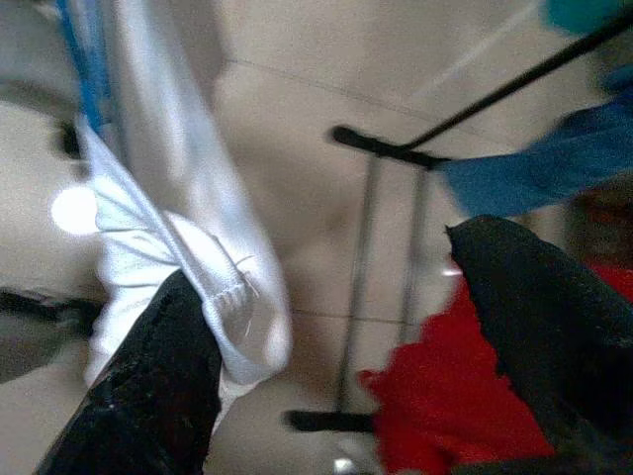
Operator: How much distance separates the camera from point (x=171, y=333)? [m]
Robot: It's roughly 0.071 meters from the lens.
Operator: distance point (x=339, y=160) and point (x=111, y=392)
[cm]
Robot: Looks like 93.3 centimeters.
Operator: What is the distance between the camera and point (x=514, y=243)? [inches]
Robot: Looks like 3.3 inches.
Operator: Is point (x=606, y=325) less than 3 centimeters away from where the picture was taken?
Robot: no
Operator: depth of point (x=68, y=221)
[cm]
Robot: 84.1 centimeters.
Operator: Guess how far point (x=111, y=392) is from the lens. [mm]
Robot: Roughly 58 millimeters.
